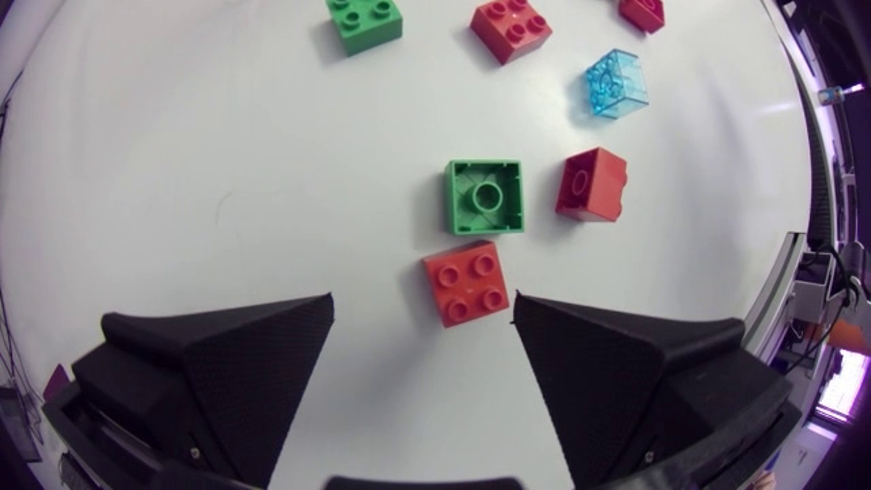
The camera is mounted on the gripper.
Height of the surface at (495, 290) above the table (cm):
2
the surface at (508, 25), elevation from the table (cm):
2
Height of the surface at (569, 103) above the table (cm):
0
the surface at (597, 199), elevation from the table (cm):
3
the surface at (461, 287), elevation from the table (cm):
2
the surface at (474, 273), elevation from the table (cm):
2
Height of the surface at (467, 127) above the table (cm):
0
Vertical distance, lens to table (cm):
15
